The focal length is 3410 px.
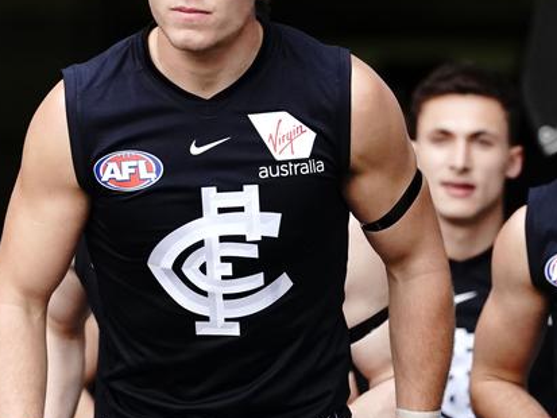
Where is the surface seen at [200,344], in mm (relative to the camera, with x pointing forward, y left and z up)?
(7931, 182, -315)

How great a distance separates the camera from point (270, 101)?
25.6 feet

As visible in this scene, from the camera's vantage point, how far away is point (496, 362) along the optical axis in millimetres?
9752

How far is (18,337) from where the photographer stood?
313 inches

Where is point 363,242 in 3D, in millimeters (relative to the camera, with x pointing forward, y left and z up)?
(10098, -251, -98)

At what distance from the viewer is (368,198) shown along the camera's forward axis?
7.98m

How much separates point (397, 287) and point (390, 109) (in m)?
0.56

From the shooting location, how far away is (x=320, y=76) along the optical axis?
7855 millimetres

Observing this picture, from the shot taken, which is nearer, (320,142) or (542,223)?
(320,142)

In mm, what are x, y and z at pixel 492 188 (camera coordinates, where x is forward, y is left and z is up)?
(11632, -730, 71)

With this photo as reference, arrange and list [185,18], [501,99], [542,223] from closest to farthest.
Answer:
[185,18], [542,223], [501,99]

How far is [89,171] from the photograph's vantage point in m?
7.75

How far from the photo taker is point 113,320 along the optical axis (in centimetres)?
822

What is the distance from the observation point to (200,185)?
25.3 ft

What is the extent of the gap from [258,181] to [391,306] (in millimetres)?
725

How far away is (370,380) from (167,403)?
2.08 m

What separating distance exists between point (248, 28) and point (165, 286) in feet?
2.07

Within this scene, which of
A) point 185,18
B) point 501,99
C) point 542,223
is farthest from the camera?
point 501,99

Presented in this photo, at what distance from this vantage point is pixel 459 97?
11.9m

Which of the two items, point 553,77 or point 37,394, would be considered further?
point 553,77

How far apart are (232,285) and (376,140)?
1.54ft

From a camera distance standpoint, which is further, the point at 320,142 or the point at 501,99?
the point at 501,99

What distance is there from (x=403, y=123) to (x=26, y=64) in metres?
16.4
